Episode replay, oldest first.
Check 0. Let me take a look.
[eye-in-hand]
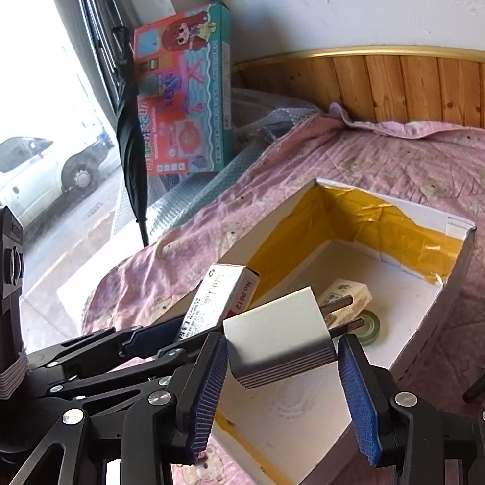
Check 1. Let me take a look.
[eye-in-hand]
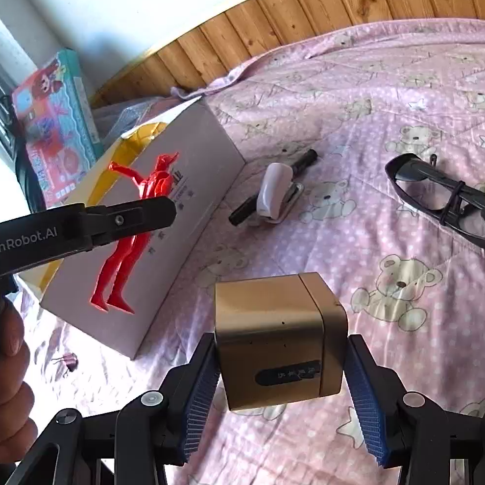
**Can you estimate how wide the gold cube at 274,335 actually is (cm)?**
5.0 cm

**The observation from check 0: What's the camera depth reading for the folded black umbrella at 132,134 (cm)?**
65.2 cm

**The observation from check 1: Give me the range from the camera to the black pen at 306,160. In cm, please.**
34.3 cm

